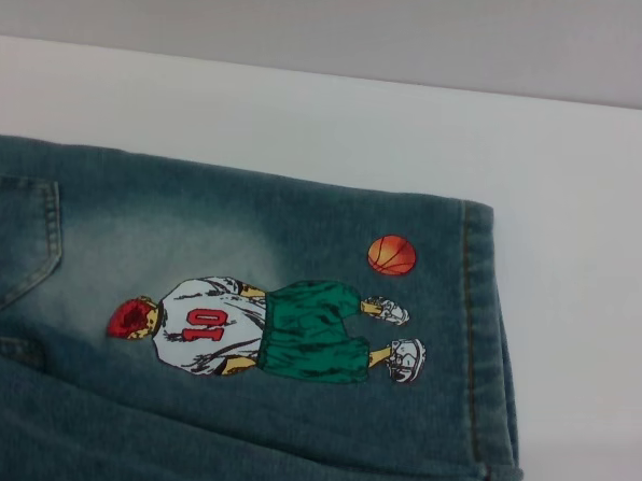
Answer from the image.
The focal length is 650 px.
Q1. Pixel <539, 382> and pixel <605, 319>: distance (centimeters)? Leave out the unit.
A1. 5.6

Q2. Point to a stitched hem, then give the depth in centimeters. Answer "none" if you can't see it.
A2. <477, 339>, 33.8 cm

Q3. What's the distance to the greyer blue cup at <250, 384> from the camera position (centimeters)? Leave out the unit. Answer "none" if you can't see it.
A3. none

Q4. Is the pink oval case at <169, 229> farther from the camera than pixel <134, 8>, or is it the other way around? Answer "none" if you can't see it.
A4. none

